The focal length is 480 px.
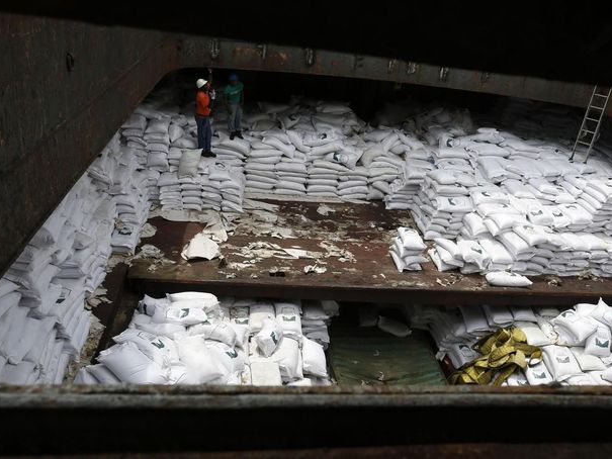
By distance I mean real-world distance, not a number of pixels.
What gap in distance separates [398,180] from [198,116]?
3.24 m

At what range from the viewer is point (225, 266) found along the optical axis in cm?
577

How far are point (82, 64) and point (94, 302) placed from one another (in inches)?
99.0

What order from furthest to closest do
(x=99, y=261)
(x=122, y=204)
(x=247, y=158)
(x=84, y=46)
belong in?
1. (x=247, y=158)
2. (x=122, y=204)
3. (x=99, y=261)
4. (x=84, y=46)

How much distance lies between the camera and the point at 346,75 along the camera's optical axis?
7.50 meters

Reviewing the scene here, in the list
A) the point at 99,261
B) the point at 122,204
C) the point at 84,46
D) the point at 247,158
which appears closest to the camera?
the point at 84,46

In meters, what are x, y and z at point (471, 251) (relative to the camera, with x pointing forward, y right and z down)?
(6.16, 2.12, 0.28)

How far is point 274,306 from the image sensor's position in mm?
5824

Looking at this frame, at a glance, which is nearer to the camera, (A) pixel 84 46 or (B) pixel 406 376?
(A) pixel 84 46

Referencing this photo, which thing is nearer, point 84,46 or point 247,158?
point 84,46

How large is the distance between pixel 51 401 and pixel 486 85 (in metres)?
7.94

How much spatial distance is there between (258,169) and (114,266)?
112 inches

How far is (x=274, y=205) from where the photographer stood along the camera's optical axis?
24.1 feet

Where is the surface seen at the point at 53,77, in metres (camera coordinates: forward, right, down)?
(2.68, -1.41, -0.85)

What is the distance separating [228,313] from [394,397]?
15.1 feet

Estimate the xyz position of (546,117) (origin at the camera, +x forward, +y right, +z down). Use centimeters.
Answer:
(917, 459, -213)

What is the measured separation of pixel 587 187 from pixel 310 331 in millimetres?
4340

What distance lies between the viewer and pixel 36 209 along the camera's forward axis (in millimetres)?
2635

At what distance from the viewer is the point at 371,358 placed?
21.0ft

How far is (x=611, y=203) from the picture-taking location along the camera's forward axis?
6.39 metres

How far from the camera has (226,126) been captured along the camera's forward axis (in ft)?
26.1

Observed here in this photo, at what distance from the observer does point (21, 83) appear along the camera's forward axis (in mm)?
2344

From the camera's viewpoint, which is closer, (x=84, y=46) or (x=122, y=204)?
(x=84, y=46)
